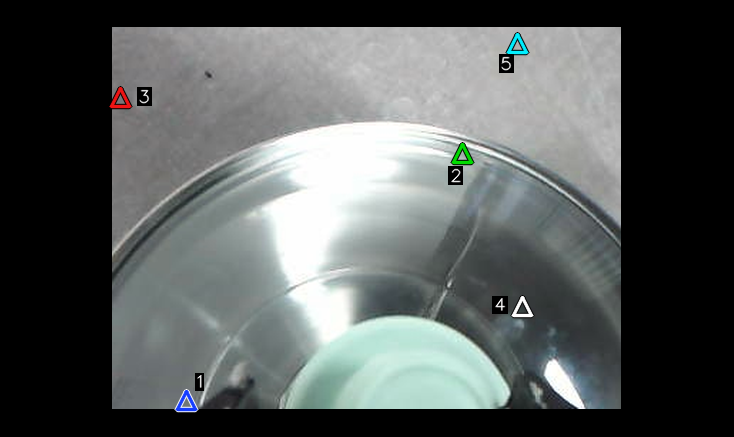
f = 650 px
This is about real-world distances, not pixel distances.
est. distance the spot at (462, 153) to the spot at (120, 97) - 0.22 meters
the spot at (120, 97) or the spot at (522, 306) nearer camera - the spot at (522, 306)
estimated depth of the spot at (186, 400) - 0.17 meters
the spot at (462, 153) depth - 0.17 meters
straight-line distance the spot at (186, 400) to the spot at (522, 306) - 0.09 meters
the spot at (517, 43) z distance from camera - 0.35 meters
